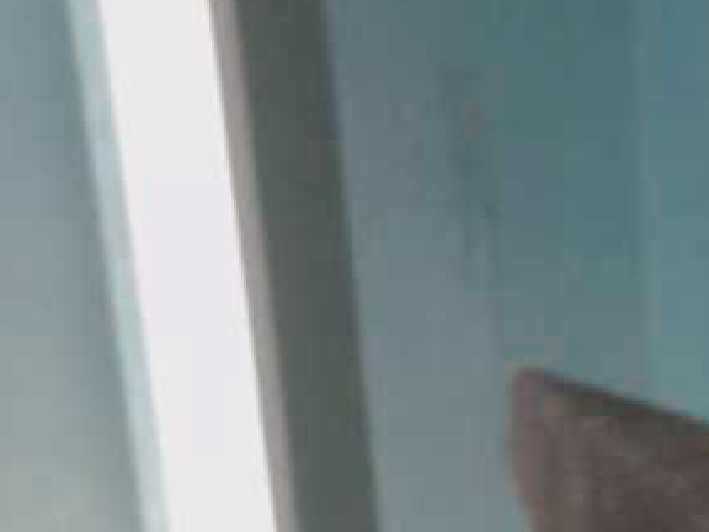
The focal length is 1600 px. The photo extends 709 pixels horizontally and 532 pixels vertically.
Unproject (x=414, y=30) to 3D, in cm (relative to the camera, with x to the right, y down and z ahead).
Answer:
(1.0, -4.0, 27.7)

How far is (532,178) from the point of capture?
0.282 m

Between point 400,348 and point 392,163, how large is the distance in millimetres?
34

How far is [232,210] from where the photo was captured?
0.277 metres

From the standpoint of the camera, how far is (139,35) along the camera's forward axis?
0.892 ft

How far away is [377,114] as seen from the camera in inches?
11.02

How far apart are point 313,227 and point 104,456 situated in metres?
0.058

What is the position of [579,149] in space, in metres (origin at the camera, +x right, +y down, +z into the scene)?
(0.039, -0.020, 0.281)

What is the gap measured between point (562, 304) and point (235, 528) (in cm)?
7.1

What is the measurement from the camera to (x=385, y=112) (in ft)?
0.918

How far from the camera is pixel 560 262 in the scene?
0.285 m

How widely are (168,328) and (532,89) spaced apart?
7.6 cm

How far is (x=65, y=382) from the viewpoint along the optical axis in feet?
0.953

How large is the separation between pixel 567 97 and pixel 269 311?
64mm

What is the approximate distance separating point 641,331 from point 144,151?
0.305ft

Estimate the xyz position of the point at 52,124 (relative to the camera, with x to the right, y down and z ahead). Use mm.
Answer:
(-53, -25, 280)

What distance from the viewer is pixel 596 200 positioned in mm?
283

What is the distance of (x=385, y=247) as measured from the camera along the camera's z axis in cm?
28.5
